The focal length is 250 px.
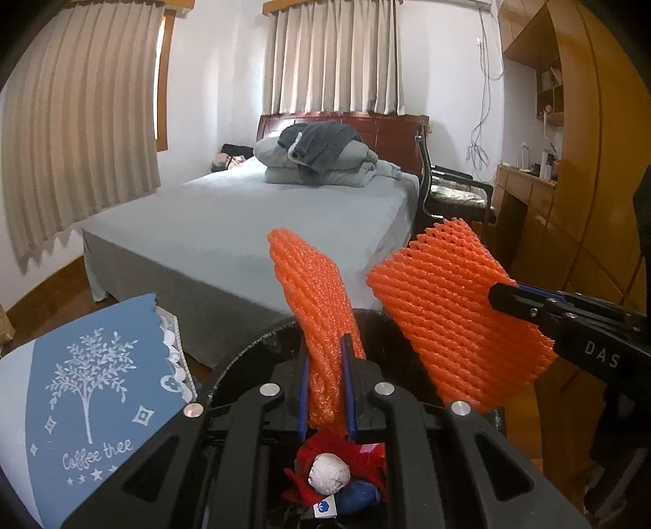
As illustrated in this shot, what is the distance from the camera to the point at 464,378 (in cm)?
14.2

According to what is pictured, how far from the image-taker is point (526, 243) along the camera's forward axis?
44.20 inches

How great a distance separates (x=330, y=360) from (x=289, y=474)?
0.867 feet

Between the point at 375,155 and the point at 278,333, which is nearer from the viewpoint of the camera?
the point at 278,333

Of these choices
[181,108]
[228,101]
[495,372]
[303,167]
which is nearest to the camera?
[495,372]

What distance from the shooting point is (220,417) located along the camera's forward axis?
0.064 m

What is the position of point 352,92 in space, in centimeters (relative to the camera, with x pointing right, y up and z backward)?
(25.1, 169.0, -181.4)

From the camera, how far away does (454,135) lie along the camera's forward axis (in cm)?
175.1

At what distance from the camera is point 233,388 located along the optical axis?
247 mm

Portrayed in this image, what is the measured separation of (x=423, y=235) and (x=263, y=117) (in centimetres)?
281.0

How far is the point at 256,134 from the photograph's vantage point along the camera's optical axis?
2.410 meters

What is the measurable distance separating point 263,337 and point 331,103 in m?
2.399

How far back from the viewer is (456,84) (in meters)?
1.488

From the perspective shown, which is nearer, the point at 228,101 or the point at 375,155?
the point at 375,155

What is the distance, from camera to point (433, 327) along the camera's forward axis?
0.519ft

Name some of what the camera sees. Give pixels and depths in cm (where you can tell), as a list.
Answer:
- orange foam net [321, 293]
- bed [252, 239]: 69.5 cm

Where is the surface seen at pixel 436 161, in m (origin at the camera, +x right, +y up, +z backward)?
(1.019, 1.059, -1.947)

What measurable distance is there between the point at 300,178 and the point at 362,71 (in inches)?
55.60
